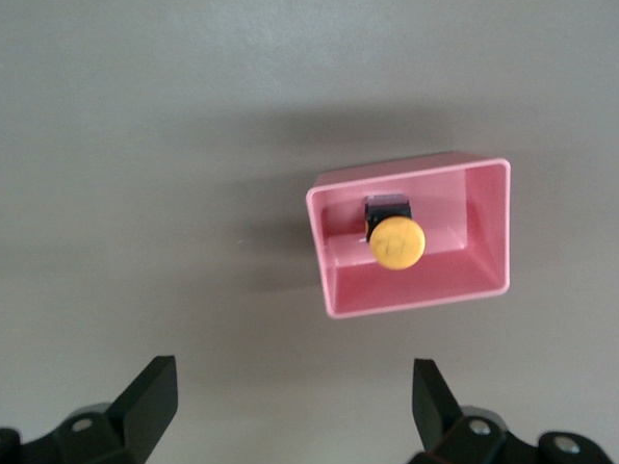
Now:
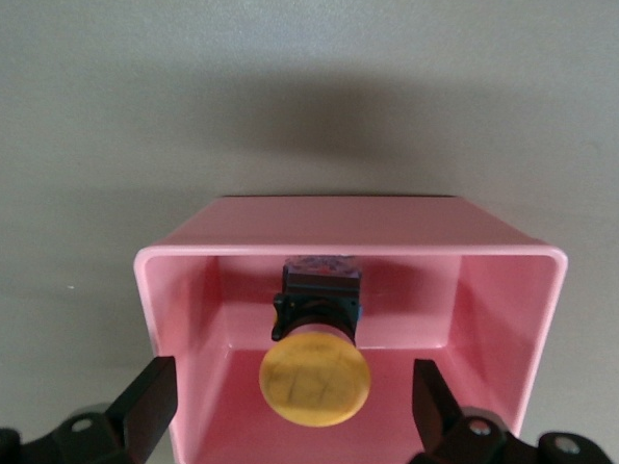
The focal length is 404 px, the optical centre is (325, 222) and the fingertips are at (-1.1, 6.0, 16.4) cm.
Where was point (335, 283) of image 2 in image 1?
[395, 205]
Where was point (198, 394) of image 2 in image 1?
[330, 281]
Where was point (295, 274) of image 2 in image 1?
[373, 205]
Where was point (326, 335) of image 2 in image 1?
[399, 218]
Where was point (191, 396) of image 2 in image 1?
[328, 280]
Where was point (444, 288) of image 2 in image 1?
[458, 209]
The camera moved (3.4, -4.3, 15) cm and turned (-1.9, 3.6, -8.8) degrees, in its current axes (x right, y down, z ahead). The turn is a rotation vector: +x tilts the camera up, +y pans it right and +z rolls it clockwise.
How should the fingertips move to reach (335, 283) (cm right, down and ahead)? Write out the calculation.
Same point in image 1: (395, 205)
Lens distortion: small
Corrected for the turn = (395, 205) rotated by (1.9, -3.6, 8.8) degrees = (372, 201)
Disparity in y = 201 - 283 = -82 px
Pixels from centre = 201 - 222 = -21 px
Depth = (focal length · move down - pixels from centre · move ahead) / disparity = (404 · (-4.3) - (-21) · 15) / (-82) = (-1737.2 - (-315)) / (-82) = -1422.2 / (-82) = 17.3 cm
Right of the camera = (x - centre x) · depth / focal length = (335 - 325) · 17.3 / 404 = 0.4 cm
Down from the camera = (y - centre y) · depth / focal length = (283 - 222) · 17.3 / 404 = 2.6 cm
From the fingertips = (right, down, depth) - fingertips = (0.4, 2.6, 17.3) - (-1.1, 6.0, 16.4) = (1.5, -3.4, 0.9) cm
Between the fingers? no
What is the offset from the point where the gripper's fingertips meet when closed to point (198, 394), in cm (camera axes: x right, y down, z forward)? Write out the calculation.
Same point in image 1: (330, 281)
Lens distortion: small
Corrected for the turn = (330, 281) rotated by (1.9, -3.6, 8.8) degrees = (297, 266)
Disparity in y = 266 - 394 = -128 px
Pixels from centre = 266 - 222 = 44 px
Depth = (focal length · move down - pixels from centre · move ahead) / disparity = (404 · (-4.3) - 44 · 15) / (-128) = (-1737.2 - 660) / (-128) = -2397.2 / (-128) = 18.7 cm
Right of the camera = (x - centre x) · depth / focal length = (198 - 325) · 18.7 / 404 = -5.9 cm
Down from the camera = (y - centre y) · depth / focal length = (394 - 222) · 18.7 / 404 = 8.0 cm
From the fingertips = (right, down, depth) - fingertips = (-5.9, 8.0, 18.7) - (-1.1, 6.0, 16.4) = (-4.8, 2.0, 2.3) cm
Between the fingers? no
